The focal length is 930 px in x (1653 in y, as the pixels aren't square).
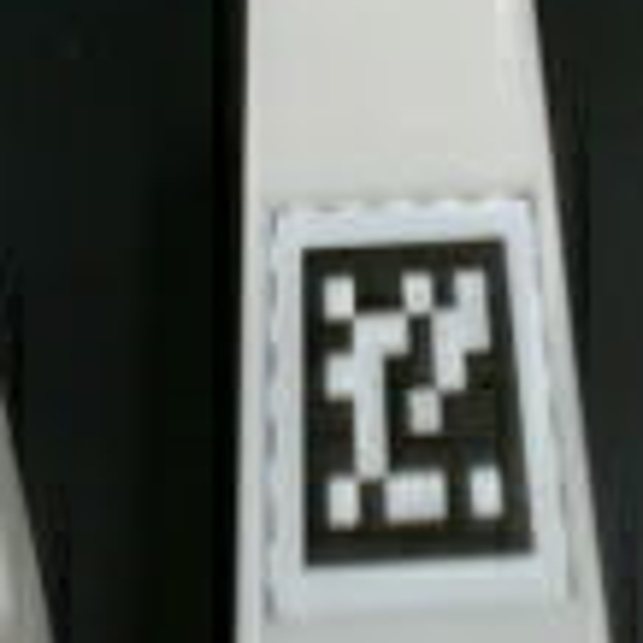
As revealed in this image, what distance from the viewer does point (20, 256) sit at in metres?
0.13

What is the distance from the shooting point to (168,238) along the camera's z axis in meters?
0.13

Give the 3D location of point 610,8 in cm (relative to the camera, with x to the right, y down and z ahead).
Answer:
(4.5, -2.7, 14.6)

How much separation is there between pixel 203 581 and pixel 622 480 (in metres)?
0.05

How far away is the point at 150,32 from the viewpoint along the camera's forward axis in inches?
5.72

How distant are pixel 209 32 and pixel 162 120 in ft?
0.04

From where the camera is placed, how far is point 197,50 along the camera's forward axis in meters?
0.14

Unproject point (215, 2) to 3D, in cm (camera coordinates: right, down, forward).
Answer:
(-1.7, -2.8, 14.9)

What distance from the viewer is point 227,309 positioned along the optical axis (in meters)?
0.13

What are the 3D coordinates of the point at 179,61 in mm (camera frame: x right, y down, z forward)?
(-21, -22, 143)

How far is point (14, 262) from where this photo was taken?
0.13 metres

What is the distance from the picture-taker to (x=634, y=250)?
129 mm

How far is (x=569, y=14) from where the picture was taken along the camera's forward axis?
145mm

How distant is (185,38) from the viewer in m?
0.14
